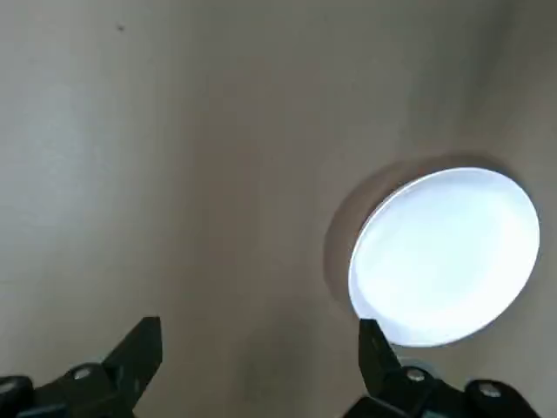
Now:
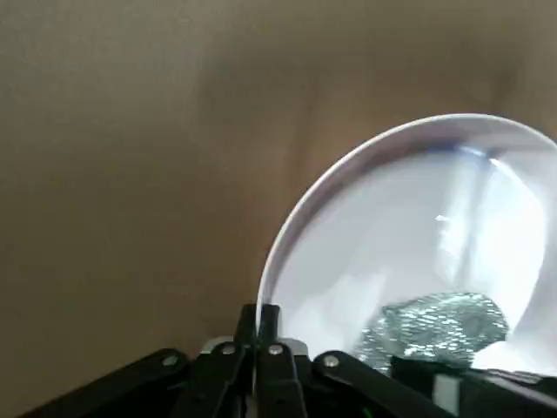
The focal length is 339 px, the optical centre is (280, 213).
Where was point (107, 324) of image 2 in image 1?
[291, 268]
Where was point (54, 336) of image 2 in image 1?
[268, 274]
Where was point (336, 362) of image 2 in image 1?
on the gripper
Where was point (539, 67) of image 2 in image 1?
[509, 124]
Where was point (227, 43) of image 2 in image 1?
[349, 136]
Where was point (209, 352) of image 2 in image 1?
on the gripper
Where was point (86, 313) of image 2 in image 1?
[282, 263]
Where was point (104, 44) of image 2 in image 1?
[297, 144]
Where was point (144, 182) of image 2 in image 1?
[311, 202]
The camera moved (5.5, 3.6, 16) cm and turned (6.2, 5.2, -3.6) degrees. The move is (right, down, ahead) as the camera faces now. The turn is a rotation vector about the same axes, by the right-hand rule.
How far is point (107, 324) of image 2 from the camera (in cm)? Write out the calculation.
Same point in image 1: (291, 268)
Lens distortion: small
Corrected for the turn = (291, 268) rotated by (-6.2, -5.2, 3.6) degrees = (255, 306)
Disparity in x = 255 - 107 = 148 px
Pixels from centre = 255 - 280 = -25 px
Depth = (focal length · move right - pixels from centre · move ahead) / disparity = (339 · 5.5 - (-25) · 16) / 148 = (1864.5 - (-400)) / 148 = 2264.5 / 148 = 15.3 cm
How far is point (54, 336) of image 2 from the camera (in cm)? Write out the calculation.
Same point in image 1: (268, 274)
Lens distortion: small
Corrected for the turn = (268, 274) rotated by (-6.2, -5.2, 3.6) degrees = (231, 312)
Disparity in x = 231 - 54 = 177 px
Pixels from centre = 231 - 280 = -49 px
Depth = (focal length · move right - pixels from centre · move ahead) / disparity = (339 · 5.5 - (-49) · 16) / 177 = (1864.5 - (-784)) / 177 = 2648.5 / 177 = 15.0 cm
